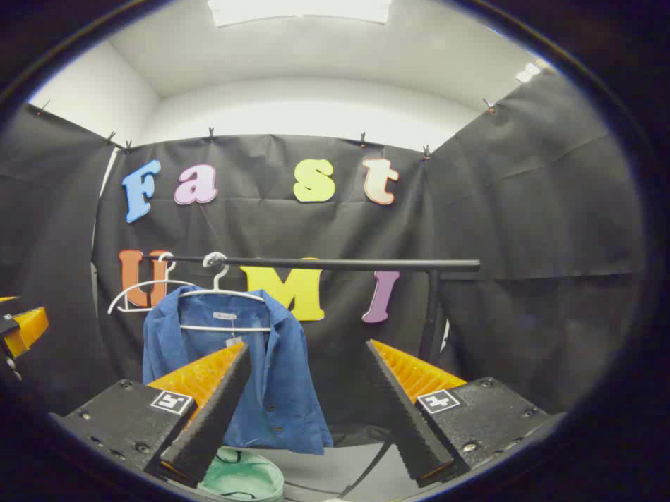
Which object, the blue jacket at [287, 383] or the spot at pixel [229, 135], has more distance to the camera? The spot at pixel [229, 135] is further away.
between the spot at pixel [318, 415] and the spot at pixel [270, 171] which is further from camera The spot at pixel [270, 171] is further.
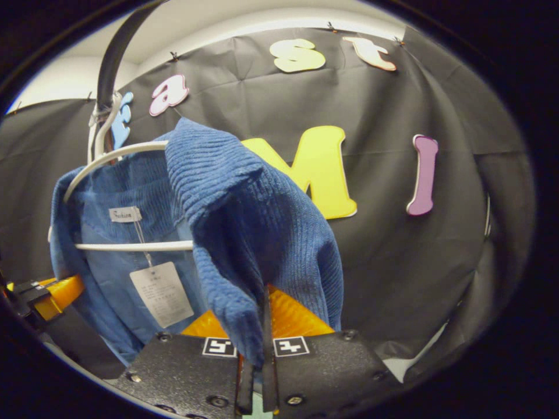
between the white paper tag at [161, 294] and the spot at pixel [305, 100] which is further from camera The spot at pixel [305, 100] is further.
